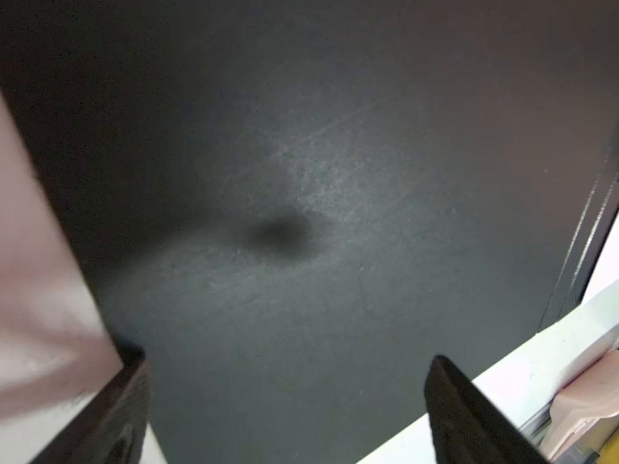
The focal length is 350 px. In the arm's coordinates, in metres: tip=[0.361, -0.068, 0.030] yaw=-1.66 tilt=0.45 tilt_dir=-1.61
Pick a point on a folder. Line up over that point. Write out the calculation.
Folder: at (320, 65)
Going straight down, the gripper lands at: (251, 330)
Error right in the image ≈ 0.019 m
Error up in the image ≈ 0.074 m
Image right, in the arm's axes = (cos(yaw), sin(yaw)) = (cos(-1.66), sin(-1.66)) = (-0.089, -0.996)
Image up, in the arm's axes = (-sin(yaw), cos(yaw)) = (0.996, -0.089)
Move = error right × image right + error up × image up = 0.019 × (-0.089, -0.996) + 0.074 × (0.996, -0.089) = (0.072, -0.026) m
Target = tip + move = (0.361, -0.068) + (0.072, -0.026) = (0.433, -0.094) m
Length of the move = √(0.072² + (-0.026)²) = 0.077 m
Lined up already (within 0.02 m)? 0.077 ≥ 0.02, so no
